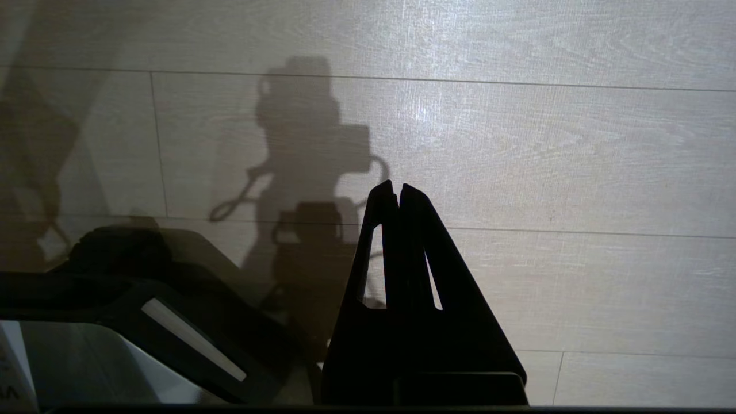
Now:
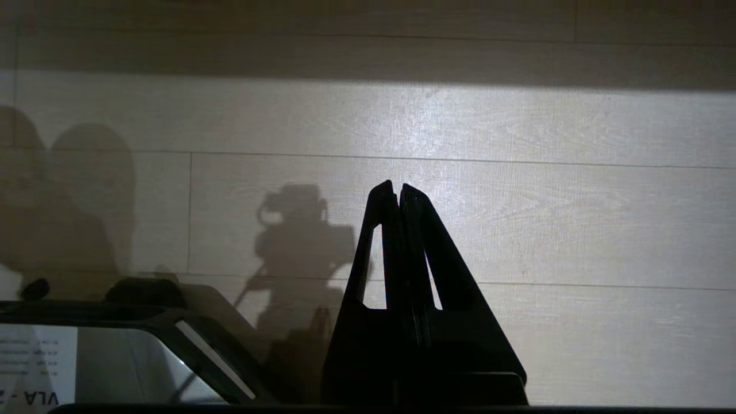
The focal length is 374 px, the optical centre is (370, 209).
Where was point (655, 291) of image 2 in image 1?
[700, 240]
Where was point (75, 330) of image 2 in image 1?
[16, 324]
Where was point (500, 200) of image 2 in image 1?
[534, 134]
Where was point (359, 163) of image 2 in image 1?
[362, 85]
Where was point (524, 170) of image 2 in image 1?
[569, 96]
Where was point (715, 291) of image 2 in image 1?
out of view
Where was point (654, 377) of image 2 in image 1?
[676, 327]
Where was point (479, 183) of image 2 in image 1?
[511, 112]
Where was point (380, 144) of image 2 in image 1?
[389, 59]
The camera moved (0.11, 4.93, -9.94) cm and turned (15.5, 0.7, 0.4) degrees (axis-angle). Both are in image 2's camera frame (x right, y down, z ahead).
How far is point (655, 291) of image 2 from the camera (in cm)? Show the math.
In image 1: (700, 240)
Lens distortion: small
With the camera's turn undone = (700, 240) rotated by (-15.5, -0.7, -0.4) degrees = (712, 343)
Shift in x = 712 - 655 = 57 px
Pixels from centre = 712 - 370 = 342 px
Depth = (focal length * move right - pixels from centre * move ahead) / shift = (374 * 0.11 - 342 * (-9.94)) / 57 = (41.14 - (-3399.48)) / 57 = 3440.62 / 57 = 60.4 cm
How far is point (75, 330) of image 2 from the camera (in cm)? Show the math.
In image 1: (16, 324)
Lens distortion: small
With the camera's turn undone = (16, 324) rotated by (-15.5, -0.7, -0.4) degrees = (-41, 454)
Shift in y = 454 - 330 = 124 px
Pixels from centre = 454 - 209 = 245 px
Depth = (focal length * move down - pixels from centre * move ahead) / shift = (374 * 4.93 - 245 * (-9.94)) / 124 = (1843.82 - (-2435.3)) / 124 = 4279.12 / 124 = 34.5 cm
